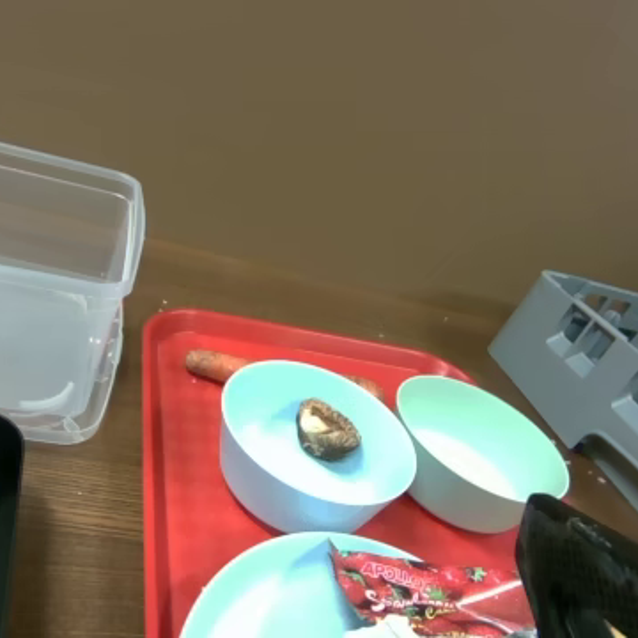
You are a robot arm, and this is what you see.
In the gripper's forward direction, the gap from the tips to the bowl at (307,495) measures 150 mm.
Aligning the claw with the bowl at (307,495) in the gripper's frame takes 32 mm right and 133 mm down.
